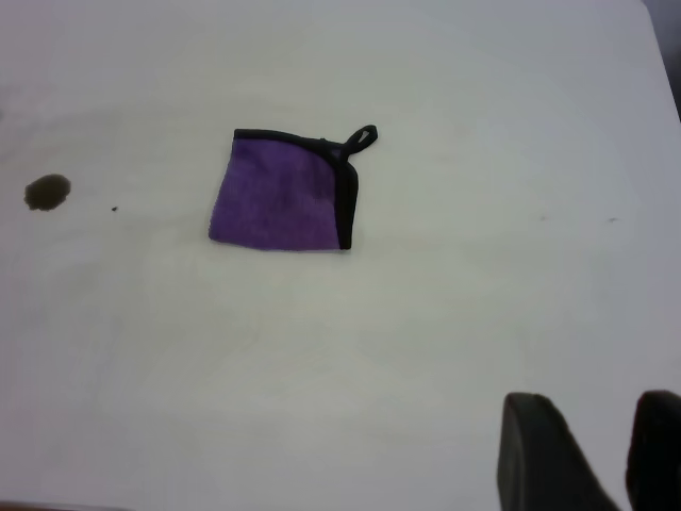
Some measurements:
Distance between the spot at x=604, y=423 and the spot at x=125, y=126 please
In cm, please. Estimated: 47.9 cm.
Find out if the stain at x=48, y=191 is farther than 77 cm from the camera
Answer yes or no. No.
Estimate the camera's range to the rag at x=282, y=193. In cm, please. Maybe 55.5 cm.
Depth of the spot at x=125, y=126 from the viewer (cm)? About 60.9 cm from the camera.
